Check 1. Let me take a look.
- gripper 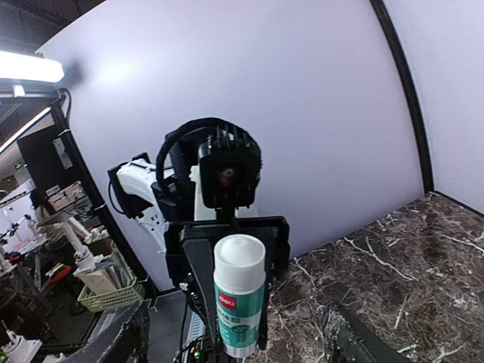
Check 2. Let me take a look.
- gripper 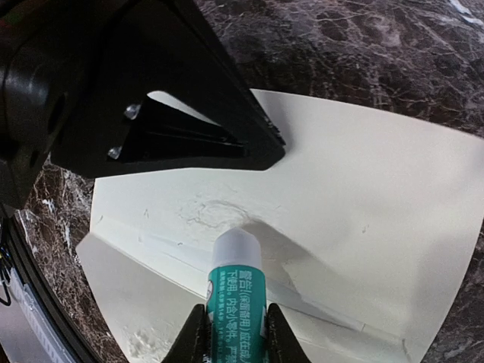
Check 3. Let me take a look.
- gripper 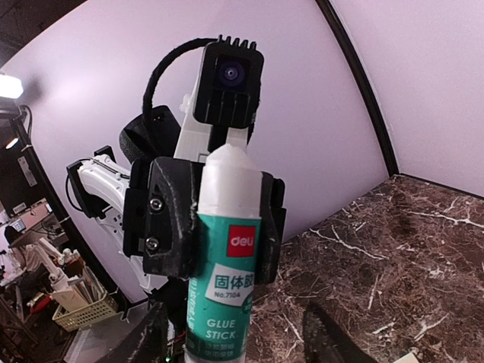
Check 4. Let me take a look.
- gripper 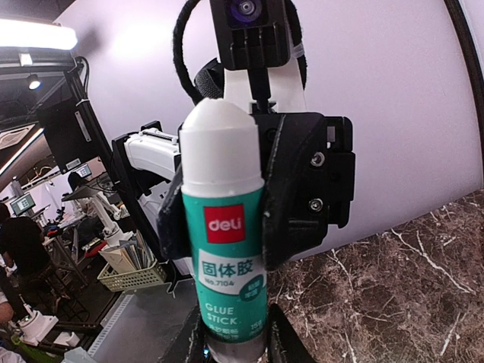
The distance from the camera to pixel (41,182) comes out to 297.9 cm.
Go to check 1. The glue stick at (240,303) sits 10.8 cm from the camera.
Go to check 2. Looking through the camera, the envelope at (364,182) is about 9.9 cm away.
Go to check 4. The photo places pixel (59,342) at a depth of 58.6 cm.
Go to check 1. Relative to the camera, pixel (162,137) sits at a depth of 68.0 cm.
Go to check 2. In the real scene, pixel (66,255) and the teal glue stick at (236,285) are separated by 18.6 cm, point to point.
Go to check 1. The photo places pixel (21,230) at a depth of 265.6 cm.
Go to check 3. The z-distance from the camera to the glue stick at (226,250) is 7.8 cm.
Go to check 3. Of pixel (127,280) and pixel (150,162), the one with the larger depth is pixel (127,280).
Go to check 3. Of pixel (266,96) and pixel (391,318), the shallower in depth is pixel (391,318).
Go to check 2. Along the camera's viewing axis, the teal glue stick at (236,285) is 8.7 cm out.
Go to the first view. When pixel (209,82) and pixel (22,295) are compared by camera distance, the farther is pixel (22,295).
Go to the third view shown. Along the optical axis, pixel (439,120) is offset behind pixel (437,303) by 20.7 cm.
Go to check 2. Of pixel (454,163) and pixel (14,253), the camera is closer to pixel (454,163).
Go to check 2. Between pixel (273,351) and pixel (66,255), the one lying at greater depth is pixel (66,255).
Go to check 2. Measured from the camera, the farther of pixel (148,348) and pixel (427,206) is pixel (148,348).
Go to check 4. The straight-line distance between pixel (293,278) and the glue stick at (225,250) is 57.4 cm.
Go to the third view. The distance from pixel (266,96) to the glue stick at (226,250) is 67.9 cm.
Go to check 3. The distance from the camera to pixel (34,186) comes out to 70.3 cm.
